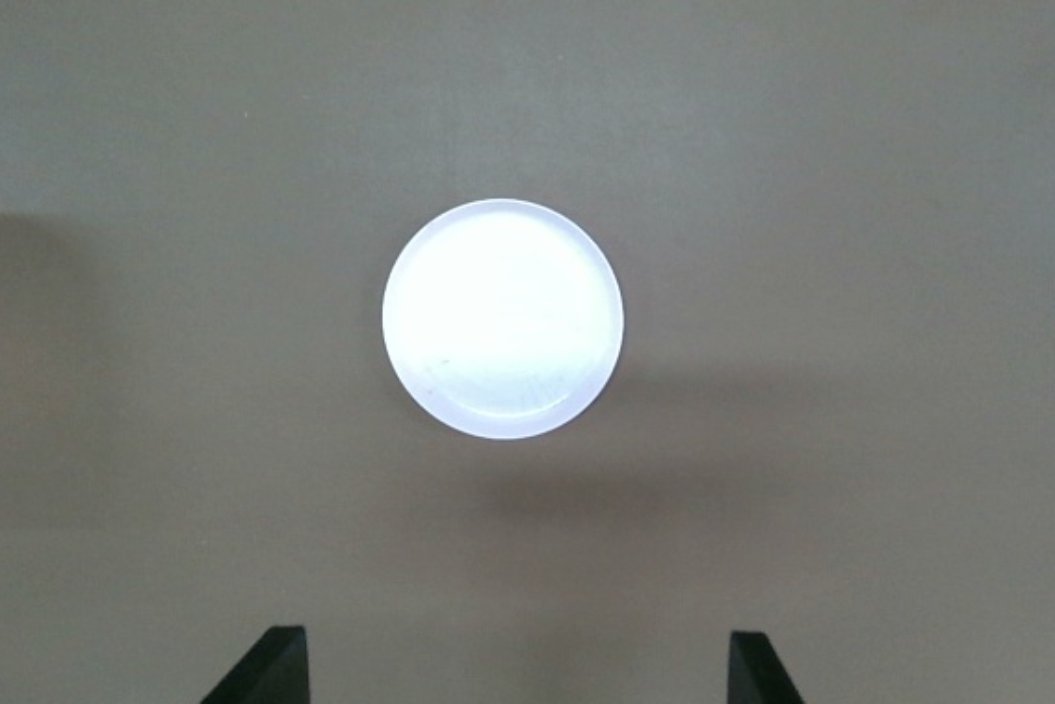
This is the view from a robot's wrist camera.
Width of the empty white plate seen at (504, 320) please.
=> Approx. 186 mm.
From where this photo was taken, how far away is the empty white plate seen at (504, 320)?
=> Approx. 567 mm.
